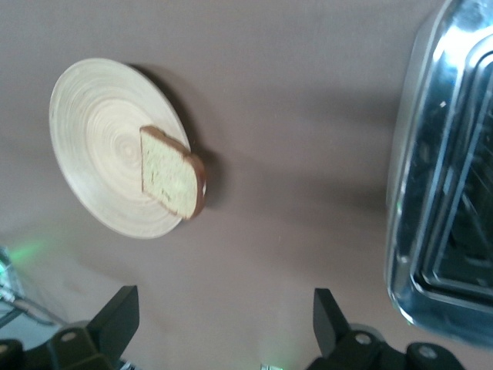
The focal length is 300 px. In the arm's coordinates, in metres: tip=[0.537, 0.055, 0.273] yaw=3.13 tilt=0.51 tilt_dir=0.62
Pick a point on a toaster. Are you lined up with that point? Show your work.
Toaster: pixel (447, 193)
Where the gripper would land: (322, 156)
Error right in the image ~ 0.108 m
Error up in the image ~ 0.041 m (measured in the arm's xy plane; from this camera angle, the point appears below the landing spot)
Image right, in the arm's axes = (cos(yaw), sin(yaw)) = (cos(3.13), sin(3.13)) = (-1.000, 0.012)
Image up, in the arm's axes = (-sin(yaw), cos(yaw)) = (-0.012, -1.000)
Move = error right * image right + error up * image up = 0.108 * (-1.000, 0.012) + 0.041 * (-0.012, -1.000) = (-0.108, -0.040) m
Goal = tip + move = (0.537, 0.055) + (-0.108, -0.040) = (0.429, 0.015) m
Distance to move = sqrt((-0.108)**2 + (-0.040)**2) = 0.115 m
Lined up (within 0.02 m)? 0.115 >= 0.02, so no
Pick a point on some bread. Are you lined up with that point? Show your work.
Bread: pixel (172, 175)
Where the gripper would land: (322, 156)
Error right in the image ~ -0.205 m
Error up in the image ~ -0.036 m
Image right, in the arm's axes = (cos(yaw), sin(yaw)) = (cos(3.13), sin(3.13)) = (-1.000, 0.012)
Image up, in the arm's axes = (-sin(yaw), cos(yaw)) = (-0.012, -1.000)
Move = error right * image right + error up * image up = -0.205 * (-1.000, 0.012) + (-0.036) * (-0.012, -1.000) = (0.205, 0.034) m
Goal = tip + move = (0.537, 0.055) + (0.205, 0.034) = (0.742, 0.089) m
Distance to move = sqrt(0.205**2 + 0.034**2) = 0.208 m
Lined up (within 0.02 m)? 0.208 >= 0.02, so no
